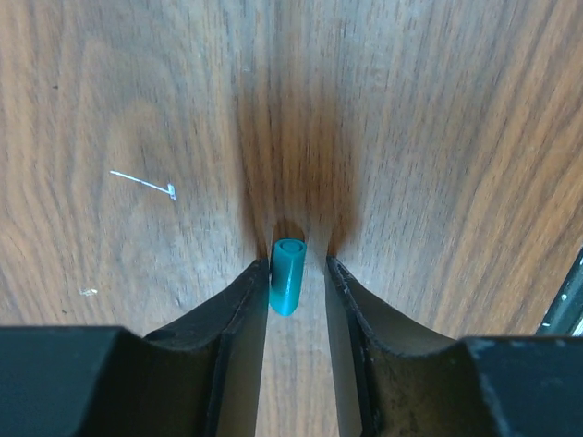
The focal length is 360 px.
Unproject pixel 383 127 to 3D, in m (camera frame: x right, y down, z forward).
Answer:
(0.031, -0.031, 0.123)

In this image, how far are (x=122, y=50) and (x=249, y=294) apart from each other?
0.279 feet

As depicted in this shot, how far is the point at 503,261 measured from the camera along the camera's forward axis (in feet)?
0.487

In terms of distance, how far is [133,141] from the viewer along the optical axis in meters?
0.127

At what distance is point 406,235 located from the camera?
0.469 ft

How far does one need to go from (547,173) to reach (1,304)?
0.234m

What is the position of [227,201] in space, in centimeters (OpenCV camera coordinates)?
(-2.4, -0.6, 13.8)

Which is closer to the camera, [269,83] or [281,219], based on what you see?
[269,83]

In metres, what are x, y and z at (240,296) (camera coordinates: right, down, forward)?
(-0.014, 0.022, 0.103)

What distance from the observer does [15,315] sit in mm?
167

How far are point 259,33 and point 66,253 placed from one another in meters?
0.116

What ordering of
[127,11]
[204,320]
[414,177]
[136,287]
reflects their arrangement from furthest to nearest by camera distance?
1. [136,287]
2. [414,177]
3. [127,11]
4. [204,320]

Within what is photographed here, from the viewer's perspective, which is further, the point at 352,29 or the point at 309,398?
the point at 309,398

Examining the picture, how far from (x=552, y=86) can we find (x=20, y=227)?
0.200m

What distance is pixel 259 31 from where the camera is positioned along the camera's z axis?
4.35 inches

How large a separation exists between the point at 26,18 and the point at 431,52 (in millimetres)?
123

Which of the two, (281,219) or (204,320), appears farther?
(281,219)

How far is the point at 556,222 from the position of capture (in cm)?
13.9

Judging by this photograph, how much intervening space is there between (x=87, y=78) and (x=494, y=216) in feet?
0.501

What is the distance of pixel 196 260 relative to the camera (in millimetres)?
151

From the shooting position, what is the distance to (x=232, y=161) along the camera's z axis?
13.0 cm

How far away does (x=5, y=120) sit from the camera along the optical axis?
4.92 inches

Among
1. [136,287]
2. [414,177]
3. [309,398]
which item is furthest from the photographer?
[309,398]
